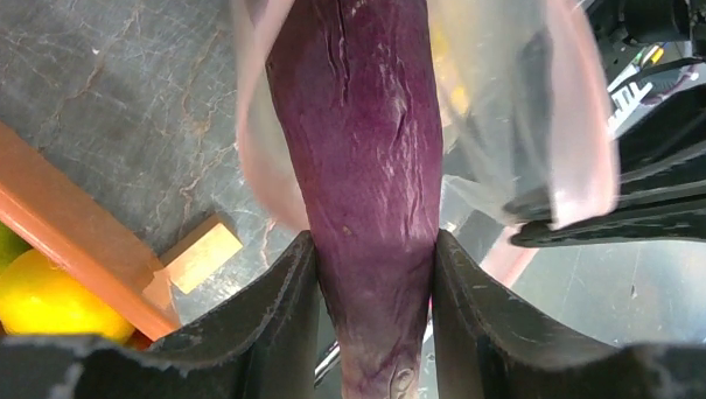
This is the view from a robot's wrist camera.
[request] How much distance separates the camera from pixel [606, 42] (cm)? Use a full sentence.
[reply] Pixel [606, 42] lies at roughly 44.6 cm from the camera.
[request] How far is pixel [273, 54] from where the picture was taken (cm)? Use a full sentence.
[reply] The camera sees pixel [273, 54] at a depth of 11.6 cm.
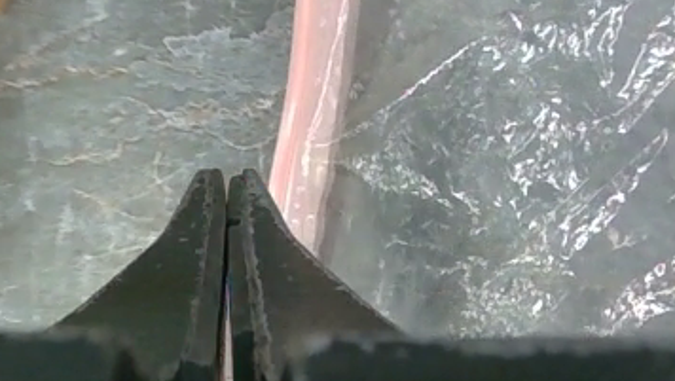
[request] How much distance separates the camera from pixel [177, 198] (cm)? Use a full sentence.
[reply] Pixel [177, 198] lies at roughly 23.1 cm from the camera.
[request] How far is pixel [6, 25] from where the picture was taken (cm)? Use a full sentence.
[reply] The camera sees pixel [6, 25] at a depth of 24.1 cm.
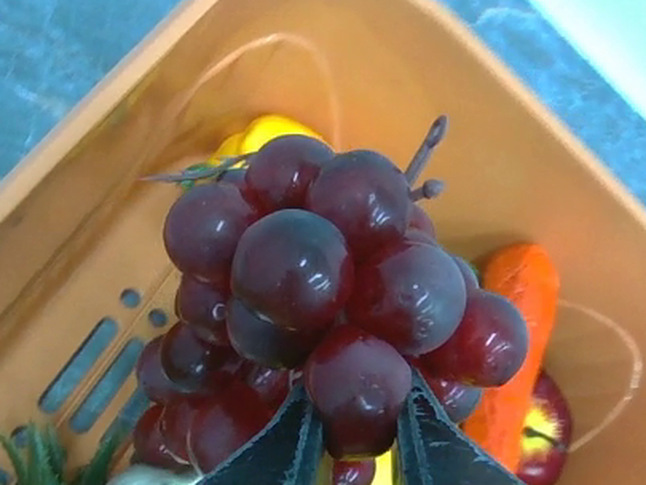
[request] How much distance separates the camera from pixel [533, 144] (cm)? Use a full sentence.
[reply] Pixel [533, 144] lies at roughly 28.9 cm from the camera.
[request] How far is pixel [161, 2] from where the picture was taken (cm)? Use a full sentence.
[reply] The camera sees pixel [161, 2] at a depth of 40.9 cm.
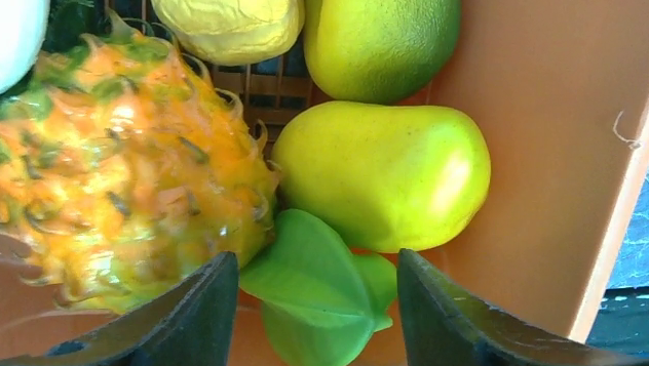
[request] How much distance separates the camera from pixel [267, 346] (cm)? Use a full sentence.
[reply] Pixel [267, 346] lies at roughly 18.4 cm from the camera.
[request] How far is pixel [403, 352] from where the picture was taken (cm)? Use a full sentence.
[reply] The camera sees pixel [403, 352] at a depth of 17.5 cm.
